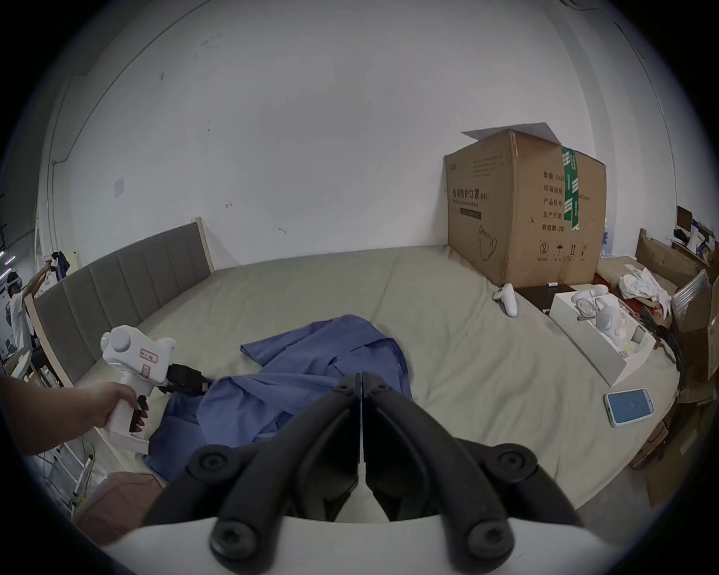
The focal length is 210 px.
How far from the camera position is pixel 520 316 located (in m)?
0.44

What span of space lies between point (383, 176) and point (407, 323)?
2.782ft

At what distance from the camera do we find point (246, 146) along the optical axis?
93.5 cm

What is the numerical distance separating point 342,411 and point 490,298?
60.3cm

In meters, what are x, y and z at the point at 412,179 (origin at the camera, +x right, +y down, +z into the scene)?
(0.278, -0.573, 1.007)

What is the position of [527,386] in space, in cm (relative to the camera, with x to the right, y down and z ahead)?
(28.9, 16.9, 26.4)

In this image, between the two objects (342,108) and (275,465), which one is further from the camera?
(342,108)

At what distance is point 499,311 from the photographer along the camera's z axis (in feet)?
1.56

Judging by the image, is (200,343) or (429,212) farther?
(429,212)

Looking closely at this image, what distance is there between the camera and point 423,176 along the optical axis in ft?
3.27

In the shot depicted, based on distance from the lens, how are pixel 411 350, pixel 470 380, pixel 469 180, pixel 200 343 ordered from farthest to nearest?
pixel 469 180, pixel 200 343, pixel 411 350, pixel 470 380

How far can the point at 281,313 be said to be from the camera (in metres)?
0.59

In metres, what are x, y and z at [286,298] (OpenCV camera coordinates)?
(-0.244, 0.036, 0.682)

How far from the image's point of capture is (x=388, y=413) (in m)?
0.07

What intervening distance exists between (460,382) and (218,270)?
1.47 m

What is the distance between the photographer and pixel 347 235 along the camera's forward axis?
1.15 meters

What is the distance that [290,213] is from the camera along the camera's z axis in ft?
3.63

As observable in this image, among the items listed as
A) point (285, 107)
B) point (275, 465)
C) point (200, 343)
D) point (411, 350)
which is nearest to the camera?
point (275, 465)

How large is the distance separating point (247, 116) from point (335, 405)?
57.08 inches

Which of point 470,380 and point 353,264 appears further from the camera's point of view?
point 353,264

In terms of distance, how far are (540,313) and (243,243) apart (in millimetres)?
1458

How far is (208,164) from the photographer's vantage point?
96.6 cm

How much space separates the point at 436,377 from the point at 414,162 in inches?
41.08
